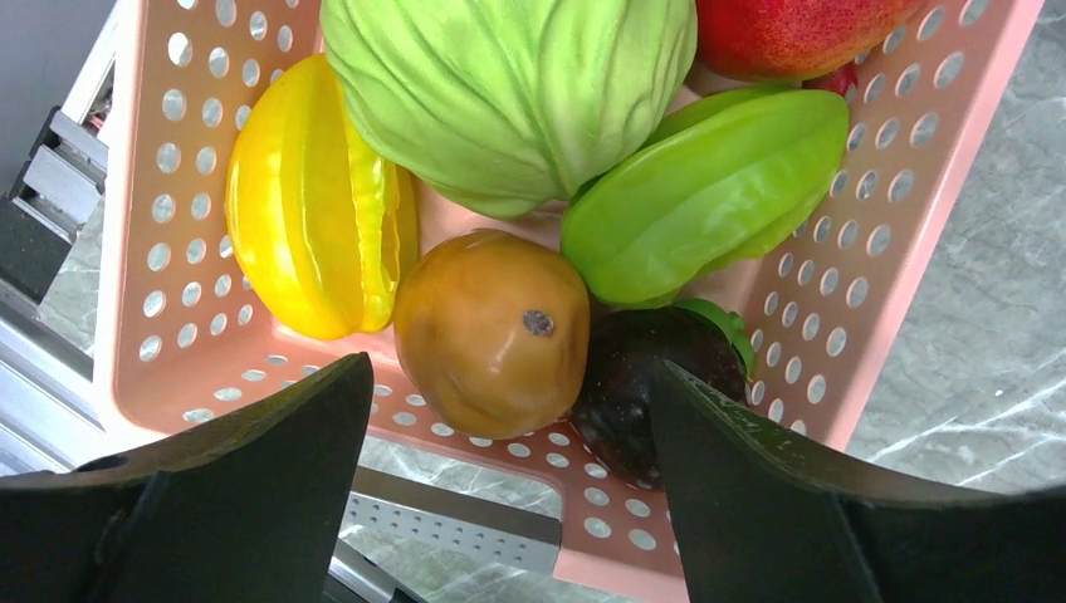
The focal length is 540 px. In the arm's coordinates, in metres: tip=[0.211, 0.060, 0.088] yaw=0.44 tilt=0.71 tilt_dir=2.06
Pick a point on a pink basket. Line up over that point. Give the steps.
Pink basket: at (197, 354)
Going straight down, the gripper lands at: (509, 368)
Offset right in the image ≈ -0.111 m
Offset up in the image ≈ -0.008 m (measured in the arm's xy plane; from this camera angle, the point appears above the landing spot)
Image right, in the arm's axes = (cos(yaw), sin(yaw)) = (cos(0.44), sin(0.44)) = (0.905, 0.426)
Image up, in the arm's axes = (-sin(yaw), cos(yaw)) = (-0.426, 0.905)
Move = offset right × image right + offset up × image up = -0.111 × (0.905, 0.426) + (-0.008) × (-0.426, 0.905) = (-0.097, -0.055) m
New position = tip + move = (0.211, 0.060) + (-0.097, -0.055) = (0.114, 0.005) m
Distance to move = √((-0.097)² + (-0.055)²) = 0.112 m
Lined up before the move (within 0.02 m)? 0.112 ≥ 0.02, so no
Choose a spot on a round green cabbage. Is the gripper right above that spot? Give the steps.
Round green cabbage: at (508, 93)
Going straight down, the gripper lands at: (509, 368)
Offset right in the image ≈ 0.001 m
Offset up in the image ≈ 0.069 m
Image right, in the arm's axes = (cos(yaw), sin(yaw)) = (cos(0.44), sin(0.44)) = (0.905, 0.426)
Image up, in the arm's axes = (-sin(yaw), cos(yaw)) = (-0.426, 0.905)
Move = offset right × image right + offset up × image up = 0.001 × (0.905, 0.426) + 0.069 × (-0.426, 0.905) = (-0.028, 0.063) m
New position = tip + move = (0.211, 0.060) + (-0.028, 0.063) = (0.183, 0.123) m
Distance to move = √((-0.028)² + 0.063²) = 0.069 m
Lined up (within 0.02 m)? 0.069 ≥ 0.02, so no
